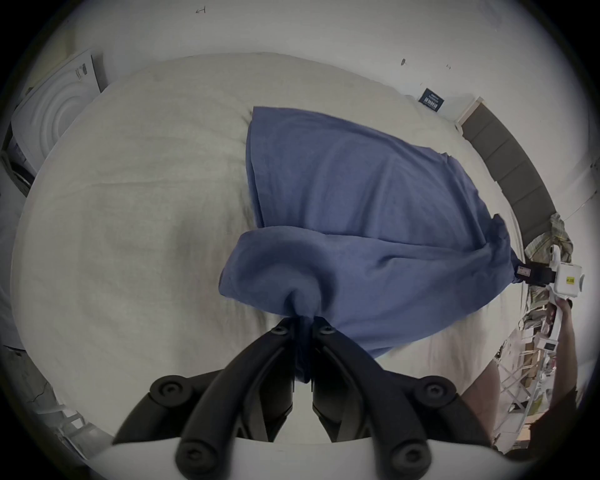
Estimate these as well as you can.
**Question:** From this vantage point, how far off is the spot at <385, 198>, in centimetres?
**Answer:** 21.6 centimetres.

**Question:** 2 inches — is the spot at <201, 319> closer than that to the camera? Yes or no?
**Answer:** No.

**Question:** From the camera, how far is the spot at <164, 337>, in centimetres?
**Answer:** 11.7 centimetres.

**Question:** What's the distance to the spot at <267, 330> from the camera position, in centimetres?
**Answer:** 14.6 centimetres.

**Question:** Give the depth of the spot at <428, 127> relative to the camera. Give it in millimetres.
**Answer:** 457 millimetres.

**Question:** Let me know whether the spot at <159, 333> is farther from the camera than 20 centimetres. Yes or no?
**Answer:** No.

